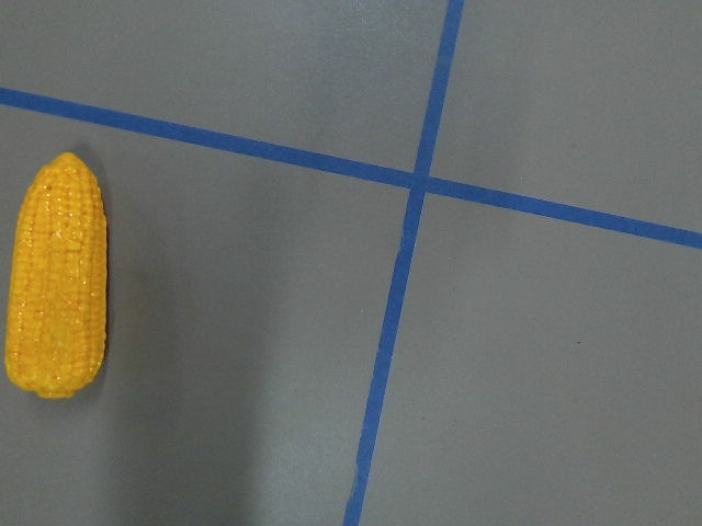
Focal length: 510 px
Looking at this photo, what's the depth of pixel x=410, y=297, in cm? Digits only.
32.1

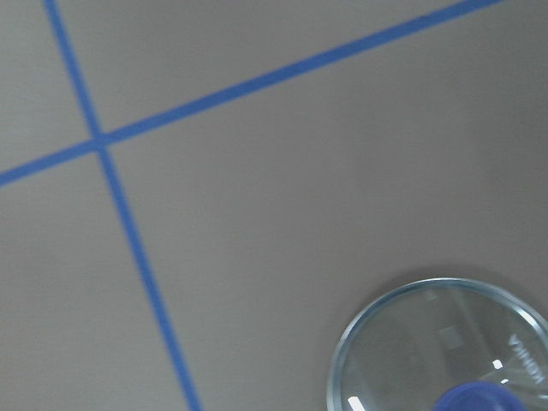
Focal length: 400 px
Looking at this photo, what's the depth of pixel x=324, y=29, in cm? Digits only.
32.4

